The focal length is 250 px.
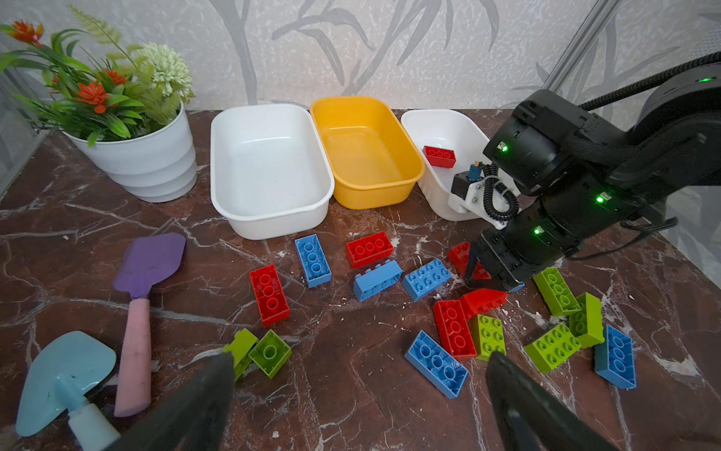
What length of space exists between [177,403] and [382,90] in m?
0.677

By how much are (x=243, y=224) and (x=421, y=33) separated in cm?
54.4

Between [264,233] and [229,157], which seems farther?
[229,157]

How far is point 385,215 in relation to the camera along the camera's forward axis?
0.437m

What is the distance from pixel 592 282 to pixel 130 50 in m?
0.707

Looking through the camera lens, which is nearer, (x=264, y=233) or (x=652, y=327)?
(x=264, y=233)

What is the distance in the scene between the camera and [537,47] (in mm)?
651

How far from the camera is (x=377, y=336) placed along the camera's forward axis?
318 millimetres

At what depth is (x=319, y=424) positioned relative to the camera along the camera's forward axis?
0.259 m

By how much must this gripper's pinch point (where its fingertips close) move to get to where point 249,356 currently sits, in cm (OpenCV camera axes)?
(-11.4, 7.9, 17.1)

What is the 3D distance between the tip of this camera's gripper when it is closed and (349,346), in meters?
0.230

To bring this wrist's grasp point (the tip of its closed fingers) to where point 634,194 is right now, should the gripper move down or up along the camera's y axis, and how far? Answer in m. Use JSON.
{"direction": "up", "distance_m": 0.071}

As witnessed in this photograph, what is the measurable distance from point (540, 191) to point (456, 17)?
0.496 metres

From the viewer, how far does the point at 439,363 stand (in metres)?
0.291

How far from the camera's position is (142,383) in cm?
24.2

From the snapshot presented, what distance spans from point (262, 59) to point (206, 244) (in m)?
0.382

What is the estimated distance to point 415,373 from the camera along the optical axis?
0.985 feet

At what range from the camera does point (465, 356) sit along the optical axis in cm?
29.7

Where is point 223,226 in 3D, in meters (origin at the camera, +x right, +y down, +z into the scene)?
(-0.203, 0.004, 0.379)

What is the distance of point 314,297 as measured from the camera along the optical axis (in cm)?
33.7

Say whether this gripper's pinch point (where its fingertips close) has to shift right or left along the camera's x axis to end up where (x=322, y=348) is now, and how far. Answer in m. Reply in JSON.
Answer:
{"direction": "left", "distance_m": 0.043}

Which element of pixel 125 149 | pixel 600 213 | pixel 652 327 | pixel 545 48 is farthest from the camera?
pixel 545 48

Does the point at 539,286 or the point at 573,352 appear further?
the point at 539,286

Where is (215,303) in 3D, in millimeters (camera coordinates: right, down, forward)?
(-178, 92, 314)

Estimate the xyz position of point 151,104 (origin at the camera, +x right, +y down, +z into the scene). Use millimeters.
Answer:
(-271, -146, 330)

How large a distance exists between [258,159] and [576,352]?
22.20 inches

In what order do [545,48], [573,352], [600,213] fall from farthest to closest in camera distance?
1. [545,48]
2. [573,352]
3. [600,213]
